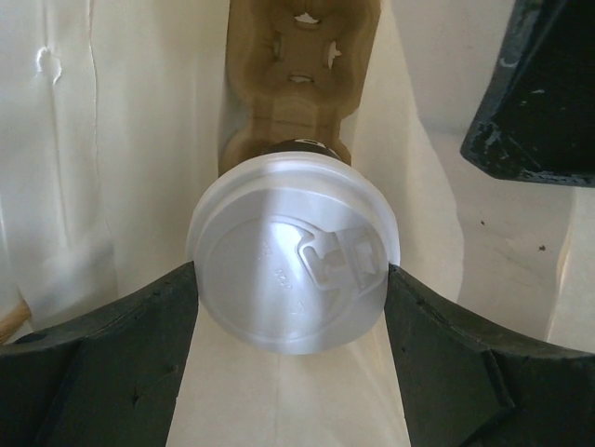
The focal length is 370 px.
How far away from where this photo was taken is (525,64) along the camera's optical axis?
0.209 feet

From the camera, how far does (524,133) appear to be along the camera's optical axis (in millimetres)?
76

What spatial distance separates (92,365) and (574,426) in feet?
0.265

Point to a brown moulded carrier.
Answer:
(297, 56)

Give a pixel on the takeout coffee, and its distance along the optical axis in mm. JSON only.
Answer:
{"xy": [279, 251], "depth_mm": 135}

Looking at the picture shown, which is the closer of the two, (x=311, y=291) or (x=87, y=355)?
(x=87, y=355)

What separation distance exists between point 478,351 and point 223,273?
0.097m

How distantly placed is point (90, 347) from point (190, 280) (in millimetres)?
59

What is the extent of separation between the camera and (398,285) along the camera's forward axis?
120 millimetres

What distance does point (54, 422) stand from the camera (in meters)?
0.065

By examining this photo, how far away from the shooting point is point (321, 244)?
5.28 inches

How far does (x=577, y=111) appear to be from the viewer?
65 mm

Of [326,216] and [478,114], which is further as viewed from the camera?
[326,216]

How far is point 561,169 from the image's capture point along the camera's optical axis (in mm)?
75

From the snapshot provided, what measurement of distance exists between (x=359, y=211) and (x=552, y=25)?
0.082 m

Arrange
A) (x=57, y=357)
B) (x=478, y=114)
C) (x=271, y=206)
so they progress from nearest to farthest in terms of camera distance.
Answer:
(x=57, y=357) < (x=478, y=114) < (x=271, y=206)

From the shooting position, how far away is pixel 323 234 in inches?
5.24

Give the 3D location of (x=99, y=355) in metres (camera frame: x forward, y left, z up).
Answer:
(0.074, 0.042, -0.027)

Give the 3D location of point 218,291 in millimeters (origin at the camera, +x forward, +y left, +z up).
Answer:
(142, 34, -27)
